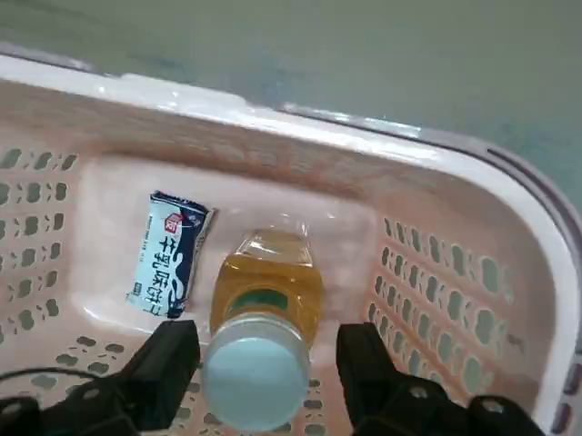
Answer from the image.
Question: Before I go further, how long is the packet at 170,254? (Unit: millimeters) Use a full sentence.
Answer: Tip to tip, the packet at 170,254 measures about 89 mm.

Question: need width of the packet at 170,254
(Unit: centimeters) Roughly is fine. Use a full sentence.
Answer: Edge to edge, the packet at 170,254 spans 4 cm.

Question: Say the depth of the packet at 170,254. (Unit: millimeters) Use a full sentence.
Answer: In this image, the depth of the packet at 170,254 is roughly 257 mm.

